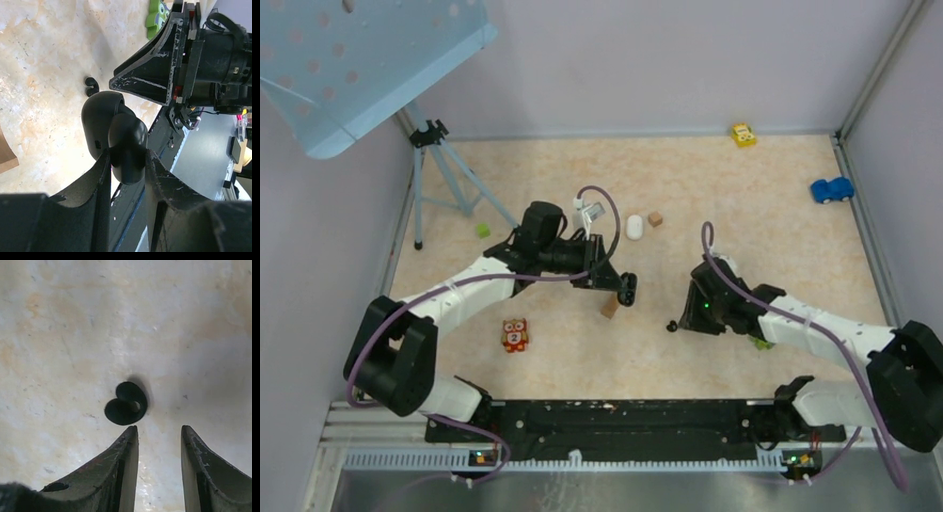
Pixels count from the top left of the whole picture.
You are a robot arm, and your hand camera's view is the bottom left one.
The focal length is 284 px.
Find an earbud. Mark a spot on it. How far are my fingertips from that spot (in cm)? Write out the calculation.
Where the fingertips would meet: at (159, 431), depth ≈ 14.9 cm
Earbud: at (126, 403), depth ≈ 16.9 cm
Forward = object depth - fingertip depth = 16.9 - 14.9 = 2.0 cm
Right of the fingertips ≈ -2.0 cm
Down from the fingertips ≈ -1.4 cm
Total distance = sqrt(forward^2 + right^2 + down^2) = sqrt(2.0^2 + (-2.0)^2 + (-1.4)^2) = 3.2 cm
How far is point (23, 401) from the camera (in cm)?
20.5
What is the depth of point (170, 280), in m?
0.13
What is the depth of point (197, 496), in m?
0.07
